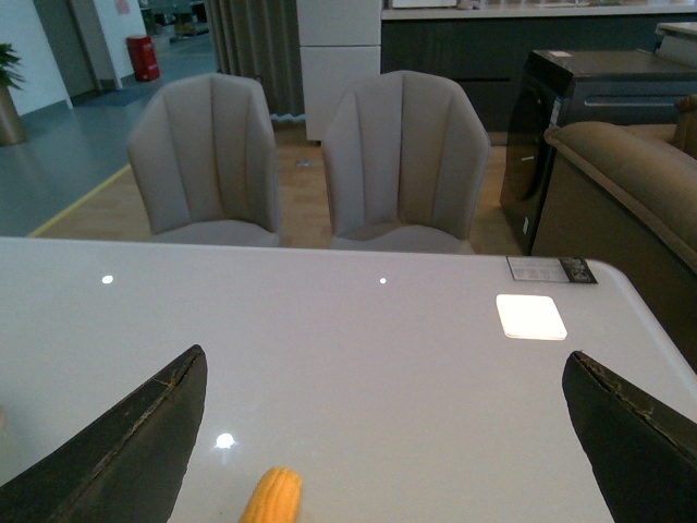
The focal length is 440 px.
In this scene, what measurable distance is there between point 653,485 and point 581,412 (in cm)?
1.8

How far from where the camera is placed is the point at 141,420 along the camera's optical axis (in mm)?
74

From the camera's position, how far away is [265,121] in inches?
47.56

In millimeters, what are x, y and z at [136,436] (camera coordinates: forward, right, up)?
(71, -35, -28)

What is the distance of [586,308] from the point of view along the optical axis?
680mm

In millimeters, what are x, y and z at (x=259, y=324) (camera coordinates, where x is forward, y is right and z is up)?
(660, -135, -87)

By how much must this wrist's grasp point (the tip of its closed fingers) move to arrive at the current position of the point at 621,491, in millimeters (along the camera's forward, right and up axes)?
(-19, 43, -20)

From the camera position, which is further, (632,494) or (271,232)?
(271,232)

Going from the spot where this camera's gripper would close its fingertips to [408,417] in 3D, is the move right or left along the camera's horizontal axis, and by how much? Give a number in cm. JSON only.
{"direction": "right", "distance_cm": 6.2}

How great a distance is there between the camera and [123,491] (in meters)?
0.07

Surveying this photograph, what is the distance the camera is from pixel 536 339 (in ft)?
2.04

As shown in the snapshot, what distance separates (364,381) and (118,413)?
1.639ft

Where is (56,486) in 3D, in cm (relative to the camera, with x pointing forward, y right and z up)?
(6.1, -4.1, -3.1)

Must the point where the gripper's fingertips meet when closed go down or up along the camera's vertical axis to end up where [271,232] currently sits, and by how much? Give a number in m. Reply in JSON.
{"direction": "up", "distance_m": 0.129}

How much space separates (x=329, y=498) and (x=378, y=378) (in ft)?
0.56

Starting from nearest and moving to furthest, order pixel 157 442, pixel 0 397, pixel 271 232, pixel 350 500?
pixel 157 442 → pixel 350 500 → pixel 0 397 → pixel 271 232

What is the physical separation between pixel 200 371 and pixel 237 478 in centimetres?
40.0

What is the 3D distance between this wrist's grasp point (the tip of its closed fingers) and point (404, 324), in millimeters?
563

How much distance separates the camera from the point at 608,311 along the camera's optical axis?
2.213 feet

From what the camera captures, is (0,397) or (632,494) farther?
(0,397)

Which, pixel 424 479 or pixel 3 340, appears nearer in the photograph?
pixel 424 479

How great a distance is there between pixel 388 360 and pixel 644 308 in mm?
428

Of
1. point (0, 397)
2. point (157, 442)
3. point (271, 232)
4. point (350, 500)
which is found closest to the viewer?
point (157, 442)

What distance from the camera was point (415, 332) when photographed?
0.64 metres

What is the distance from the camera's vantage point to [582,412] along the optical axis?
9.1cm

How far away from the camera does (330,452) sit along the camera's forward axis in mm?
465

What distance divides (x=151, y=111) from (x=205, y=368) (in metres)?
1.29
